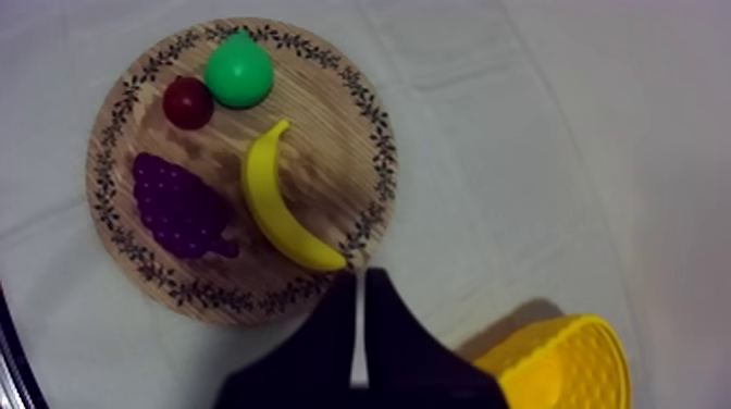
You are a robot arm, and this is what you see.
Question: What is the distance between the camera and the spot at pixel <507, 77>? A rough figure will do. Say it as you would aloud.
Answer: Four hundred ninety-four millimetres.

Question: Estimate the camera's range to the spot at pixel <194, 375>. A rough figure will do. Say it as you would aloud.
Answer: Three hundred thirty-six millimetres.

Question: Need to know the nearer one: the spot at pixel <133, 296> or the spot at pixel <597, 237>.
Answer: The spot at pixel <133, 296>.

